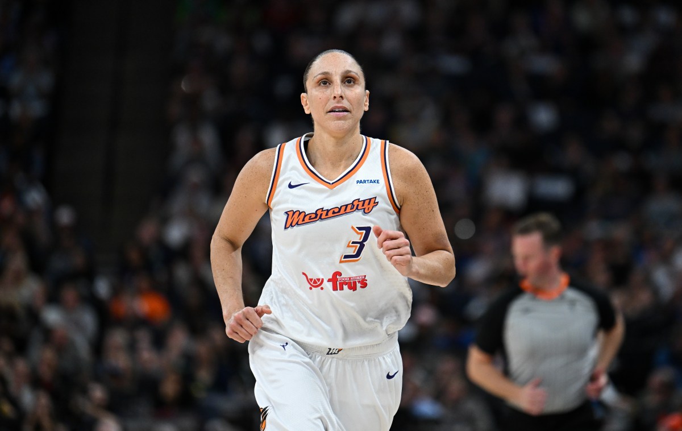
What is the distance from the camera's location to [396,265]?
8930mm

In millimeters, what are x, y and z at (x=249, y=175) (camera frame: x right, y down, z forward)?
(-543, -237, 10305)

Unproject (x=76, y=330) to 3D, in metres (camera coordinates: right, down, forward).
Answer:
(-3.96, 1.71, 26.05)

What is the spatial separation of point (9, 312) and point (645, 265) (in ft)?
34.3

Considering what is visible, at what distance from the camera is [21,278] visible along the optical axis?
2636cm

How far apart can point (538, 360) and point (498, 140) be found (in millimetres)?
19494

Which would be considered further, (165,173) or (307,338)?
(165,173)

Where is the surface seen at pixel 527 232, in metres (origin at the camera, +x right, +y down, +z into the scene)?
(1.50, 0.14, 14.05)

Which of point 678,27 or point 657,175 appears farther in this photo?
point 678,27

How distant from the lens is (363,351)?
1000 centimetres

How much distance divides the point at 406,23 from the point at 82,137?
7.35 meters

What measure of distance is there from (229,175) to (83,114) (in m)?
7.76

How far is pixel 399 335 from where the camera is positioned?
1063 inches

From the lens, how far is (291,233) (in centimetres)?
991

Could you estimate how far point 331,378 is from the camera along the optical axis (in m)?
9.88

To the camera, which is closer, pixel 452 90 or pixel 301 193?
pixel 301 193

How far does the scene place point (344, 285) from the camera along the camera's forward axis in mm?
9773

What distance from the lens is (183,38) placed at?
38000mm

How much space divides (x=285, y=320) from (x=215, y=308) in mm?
18126

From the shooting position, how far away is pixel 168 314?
90.1 ft

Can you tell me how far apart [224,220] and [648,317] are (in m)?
16.7

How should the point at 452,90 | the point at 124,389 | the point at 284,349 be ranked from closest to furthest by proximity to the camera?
the point at 284,349 < the point at 124,389 < the point at 452,90

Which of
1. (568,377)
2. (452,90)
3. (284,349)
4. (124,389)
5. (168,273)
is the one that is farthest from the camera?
(452,90)
